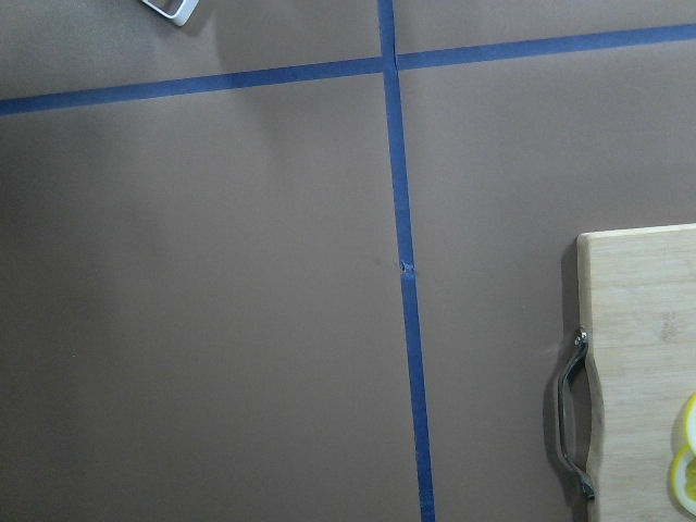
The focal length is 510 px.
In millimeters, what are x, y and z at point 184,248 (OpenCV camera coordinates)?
(-112, -11, 345)

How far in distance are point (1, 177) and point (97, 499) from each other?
0.238 meters

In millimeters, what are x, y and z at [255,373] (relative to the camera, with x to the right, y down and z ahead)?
(-65, 76, 351)

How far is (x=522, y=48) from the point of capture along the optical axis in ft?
1.058

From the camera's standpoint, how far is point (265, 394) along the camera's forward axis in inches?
13.88

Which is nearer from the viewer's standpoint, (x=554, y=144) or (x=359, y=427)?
(x=554, y=144)

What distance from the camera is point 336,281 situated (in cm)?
34.2

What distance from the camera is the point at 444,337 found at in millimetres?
343

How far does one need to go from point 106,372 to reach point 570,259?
12.90 inches

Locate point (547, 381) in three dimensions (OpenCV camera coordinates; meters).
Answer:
(0.135, 0.079, 0.343)

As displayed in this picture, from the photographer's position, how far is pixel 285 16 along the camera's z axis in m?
0.327

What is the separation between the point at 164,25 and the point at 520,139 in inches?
9.60

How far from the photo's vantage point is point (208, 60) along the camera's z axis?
13.06 inches

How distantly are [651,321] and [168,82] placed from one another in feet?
1.146

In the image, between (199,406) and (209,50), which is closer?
(209,50)

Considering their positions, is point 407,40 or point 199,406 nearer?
point 407,40

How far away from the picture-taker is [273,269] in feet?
1.127

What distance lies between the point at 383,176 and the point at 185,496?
266 millimetres

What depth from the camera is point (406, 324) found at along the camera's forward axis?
1.127 ft

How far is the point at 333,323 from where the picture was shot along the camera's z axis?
1.133 feet

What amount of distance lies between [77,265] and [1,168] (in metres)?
0.084
